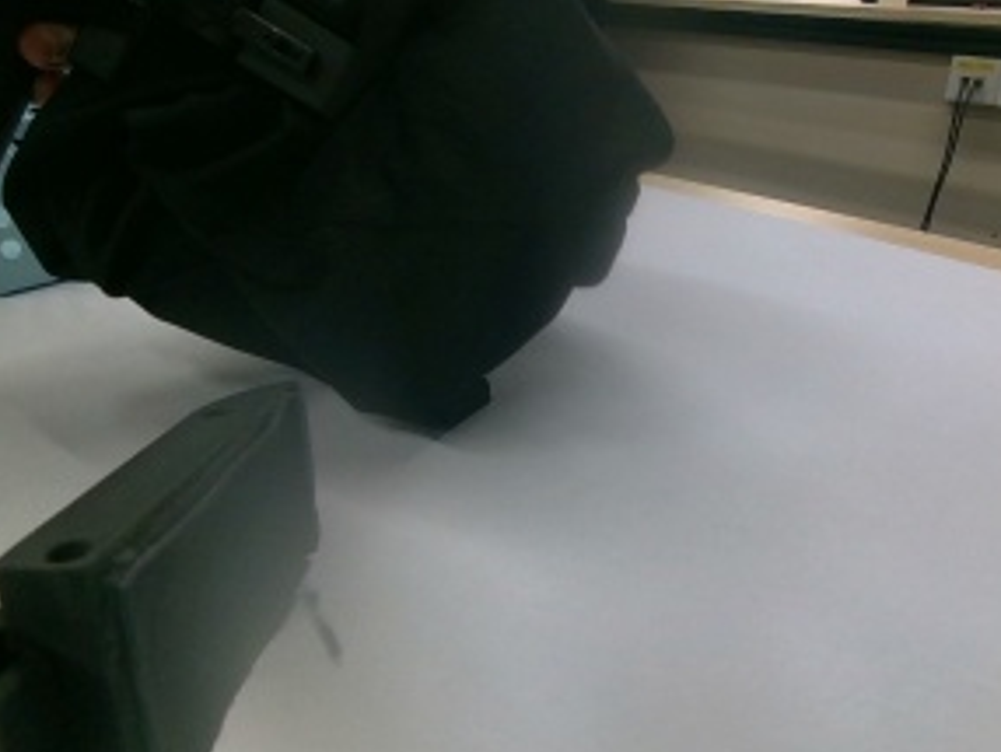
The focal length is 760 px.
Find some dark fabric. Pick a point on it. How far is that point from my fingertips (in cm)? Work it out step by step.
Where the fingertips would meet: at (657, 403), depth ≈ 11.2 cm
Dark fabric: at (372, 243), depth ≈ 23.6 cm
Ahead = object depth - fingertip depth = 23.6 - 11.2 = 12.4 cm
Right of the fingertips ≈ -7.8 cm
Down from the fingertips ≈ -4.3 cm
Straight-line distance = √(ahead² + right² + down²) = √(12.4² + (-7.8)² + (-4.3)²) = 15.3 cm
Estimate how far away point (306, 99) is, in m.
0.217
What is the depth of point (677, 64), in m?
1.643
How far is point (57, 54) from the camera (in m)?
0.238
